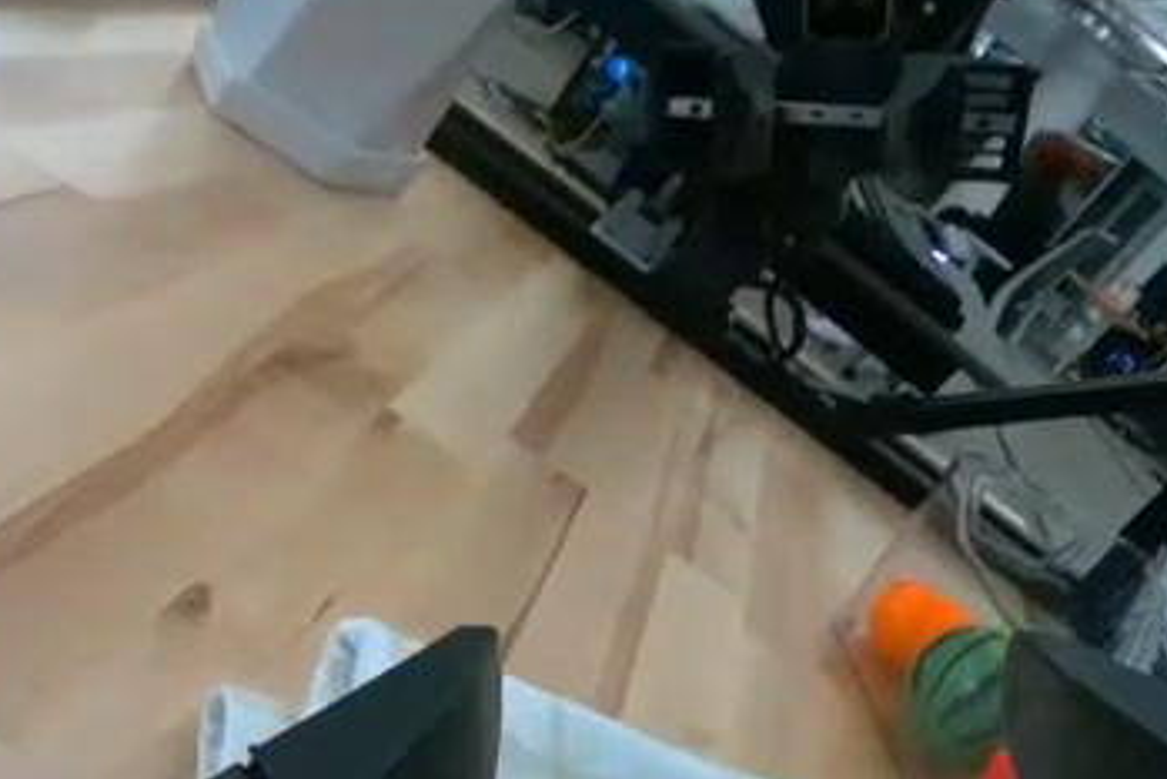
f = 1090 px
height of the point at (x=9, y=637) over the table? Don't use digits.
Zero centimetres.
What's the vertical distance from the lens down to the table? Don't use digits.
Nineteen centimetres.
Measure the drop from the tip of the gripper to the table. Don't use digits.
Thirteen centimetres.
